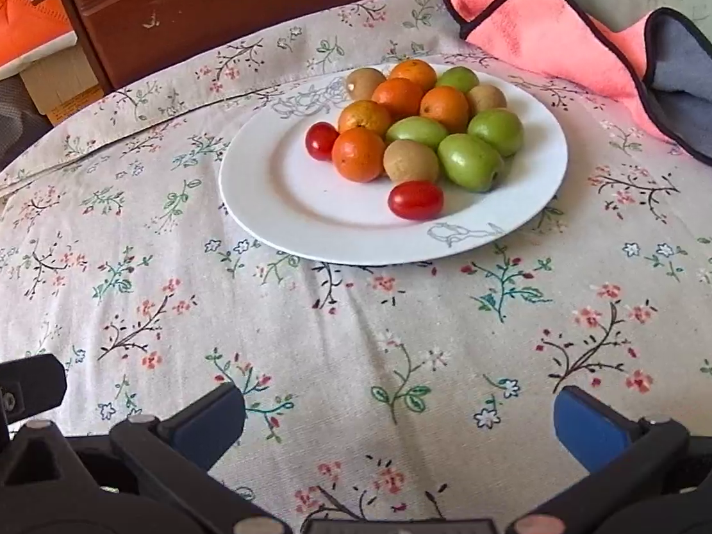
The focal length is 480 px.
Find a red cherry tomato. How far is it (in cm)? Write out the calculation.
Pixel: (413, 200)
Opposite edges: (388, 200), (443, 200)
Size in pixels = 443 - 388 = 55 px
Physical size ≈ 2.7 cm
Depth = focal length · physical size / size in pixels = 480 · 2.7 / 55 = 23.6 cm
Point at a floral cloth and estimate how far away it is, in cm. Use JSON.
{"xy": [662, 287], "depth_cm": 20.3}
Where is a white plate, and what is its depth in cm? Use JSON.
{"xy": [285, 197], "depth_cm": 25.7}
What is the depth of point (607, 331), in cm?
19.2
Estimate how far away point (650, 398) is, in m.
0.172
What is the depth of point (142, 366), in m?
0.209
